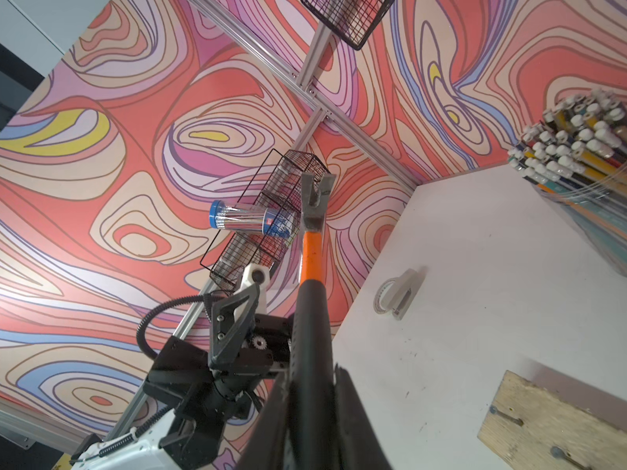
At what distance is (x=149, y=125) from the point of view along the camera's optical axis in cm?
65.0

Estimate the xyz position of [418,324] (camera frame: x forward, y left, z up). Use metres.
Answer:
(0.519, -0.207, -0.164)

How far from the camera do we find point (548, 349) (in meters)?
0.317

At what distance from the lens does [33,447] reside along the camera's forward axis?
0.624 m

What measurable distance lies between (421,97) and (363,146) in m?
0.238

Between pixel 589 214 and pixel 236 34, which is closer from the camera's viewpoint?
pixel 589 214

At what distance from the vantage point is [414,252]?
652mm

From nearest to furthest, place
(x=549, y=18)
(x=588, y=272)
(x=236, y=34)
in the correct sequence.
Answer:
1. (x=588, y=272)
2. (x=549, y=18)
3. (x=236, y=34)

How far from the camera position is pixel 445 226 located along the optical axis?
23.89 inches

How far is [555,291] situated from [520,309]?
1.80 inches

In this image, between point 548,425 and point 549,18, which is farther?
point 549,18

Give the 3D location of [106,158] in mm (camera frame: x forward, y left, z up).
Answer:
(624, 489, 169)

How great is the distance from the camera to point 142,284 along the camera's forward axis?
0.648m

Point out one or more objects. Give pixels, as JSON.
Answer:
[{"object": "tape roll", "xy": [379, 299]}]

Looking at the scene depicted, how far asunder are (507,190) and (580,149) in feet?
1.107

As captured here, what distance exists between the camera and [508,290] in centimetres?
39.9

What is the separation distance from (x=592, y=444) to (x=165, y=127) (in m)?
0.856

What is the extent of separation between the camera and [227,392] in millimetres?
337
